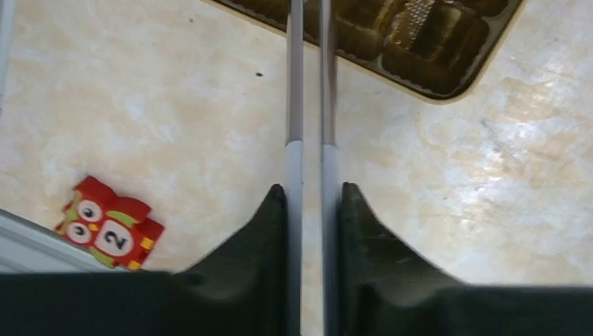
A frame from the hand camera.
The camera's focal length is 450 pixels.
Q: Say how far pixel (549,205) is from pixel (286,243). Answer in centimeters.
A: Roughly 25.7 cm in a straight line.
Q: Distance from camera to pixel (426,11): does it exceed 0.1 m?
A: yep
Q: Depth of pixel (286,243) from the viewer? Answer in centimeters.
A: It's about 10.0 cm away.
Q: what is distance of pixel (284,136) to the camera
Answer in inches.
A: About 11.9 in from the camera.
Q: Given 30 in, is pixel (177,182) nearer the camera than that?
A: yep
